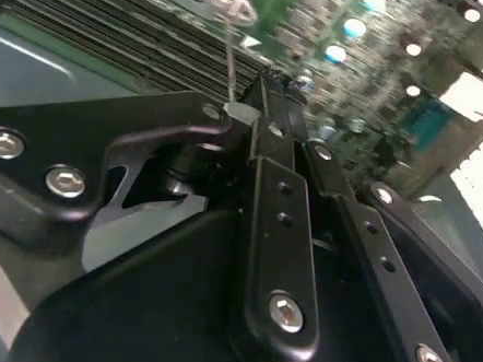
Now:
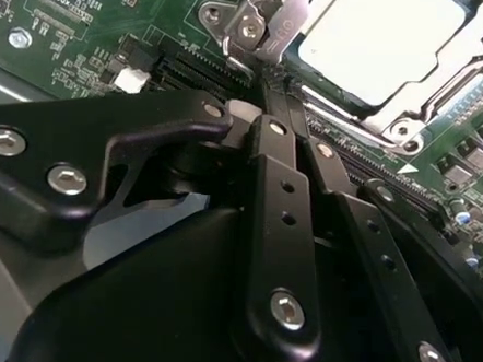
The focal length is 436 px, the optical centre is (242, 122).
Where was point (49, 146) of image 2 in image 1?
on the gripper
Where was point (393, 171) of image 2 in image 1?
[238, 44]
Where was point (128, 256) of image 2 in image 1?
on the gripper
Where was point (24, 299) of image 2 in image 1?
on the gripper
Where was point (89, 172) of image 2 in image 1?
on the gripper
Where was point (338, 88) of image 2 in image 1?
out of view
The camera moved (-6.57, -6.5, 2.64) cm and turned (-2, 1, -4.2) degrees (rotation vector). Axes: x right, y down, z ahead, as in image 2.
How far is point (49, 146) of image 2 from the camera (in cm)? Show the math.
In image 1: it moves with the camera, so can't triangulate
Depth ≈ 7.4 cm
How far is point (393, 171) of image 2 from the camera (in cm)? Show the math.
In image 1: (238, 44)
Lens distortion: small
Without the rotation = (238, 44) rotated by (2, -1, 4.2) degrees = (237, 28)
Shift in x = 237 - 393 = -156 px
Pixels from centre = 237 - 242 = -5 px
Depth = (focal length × move right - pixels from centre × move ahead) / shift = (436 × (-6.57) - (-5) × 2.64) / (-156) = (-2864.52 - (-13.2)) / (-156) = -2851.32 / (-156) = 18.3 cm
